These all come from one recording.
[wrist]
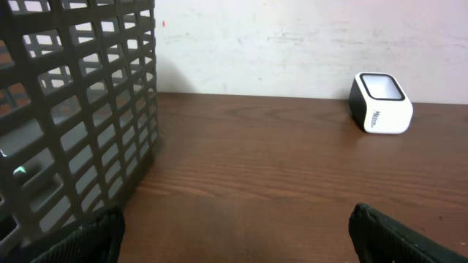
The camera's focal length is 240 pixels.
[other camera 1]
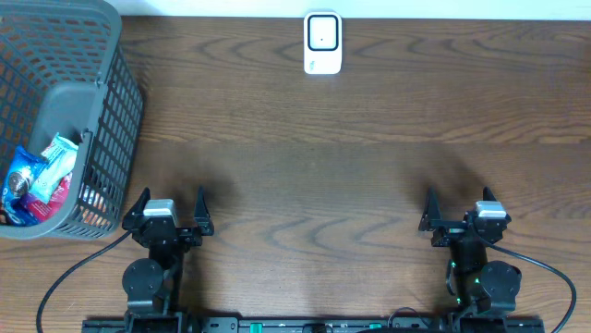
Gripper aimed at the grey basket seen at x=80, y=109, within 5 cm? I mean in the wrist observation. no
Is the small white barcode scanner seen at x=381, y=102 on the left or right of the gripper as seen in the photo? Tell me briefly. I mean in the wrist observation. Right.
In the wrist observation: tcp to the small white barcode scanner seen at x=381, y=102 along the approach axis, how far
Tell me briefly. Around 34.9 cm to go.
